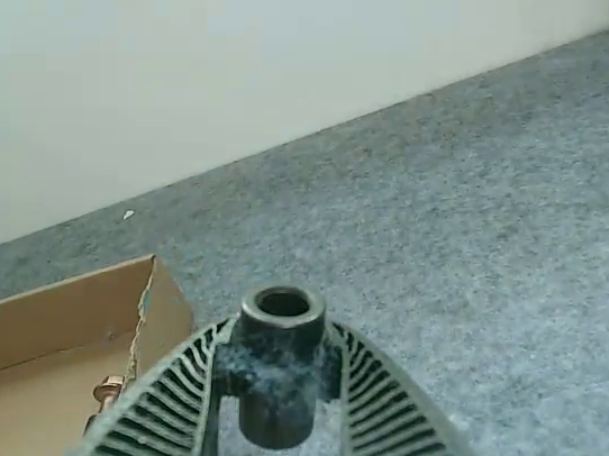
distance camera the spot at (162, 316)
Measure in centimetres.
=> Looks like 27.8 cm.
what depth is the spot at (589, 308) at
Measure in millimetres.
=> That's 232 mm.
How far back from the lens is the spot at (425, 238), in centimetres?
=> 30.4 cm, roughly.
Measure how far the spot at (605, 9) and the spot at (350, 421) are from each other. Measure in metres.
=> Close to 0.461 m.
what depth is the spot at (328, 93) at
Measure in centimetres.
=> 44.1 cm, roughly.
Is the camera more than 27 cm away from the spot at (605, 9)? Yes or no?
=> Yes
